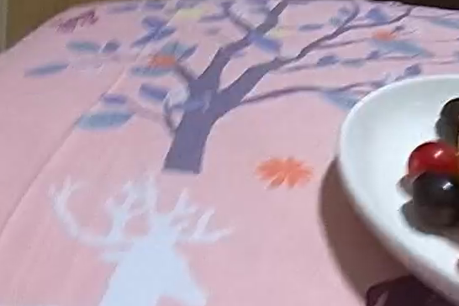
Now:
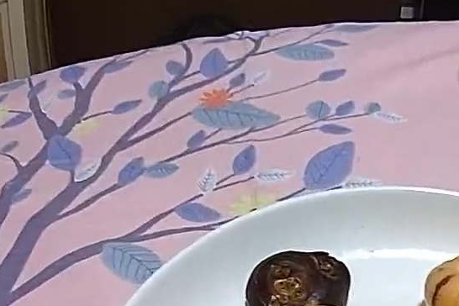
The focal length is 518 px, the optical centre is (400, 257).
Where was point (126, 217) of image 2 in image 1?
[331, 80]
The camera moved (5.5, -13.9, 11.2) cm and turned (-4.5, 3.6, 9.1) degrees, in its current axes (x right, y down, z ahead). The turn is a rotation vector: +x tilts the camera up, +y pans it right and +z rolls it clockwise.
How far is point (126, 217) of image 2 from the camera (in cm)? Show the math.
Match in image 1: (331, 80)
Lens distortion: too large to triangulate
Estimated depth: about 27.3 cm
